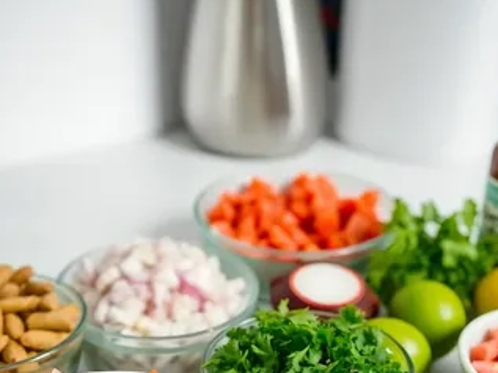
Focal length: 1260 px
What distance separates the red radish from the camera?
about 0.720 m
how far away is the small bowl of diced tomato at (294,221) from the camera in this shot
about 0.811 m
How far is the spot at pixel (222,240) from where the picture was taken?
about 0.785 m
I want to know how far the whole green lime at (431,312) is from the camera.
about 0.718 m
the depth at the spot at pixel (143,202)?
about 0.909 m
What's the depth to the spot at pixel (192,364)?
about 0.699 m
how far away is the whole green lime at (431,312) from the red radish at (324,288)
about 0.062 m
